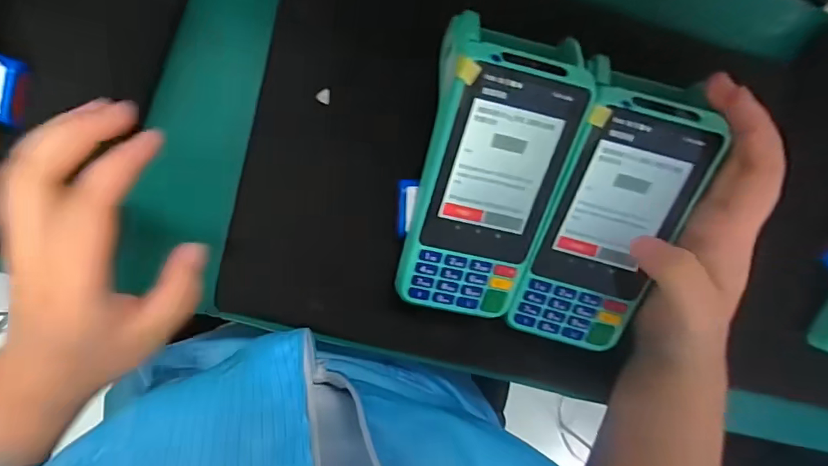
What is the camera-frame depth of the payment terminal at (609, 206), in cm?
27.7
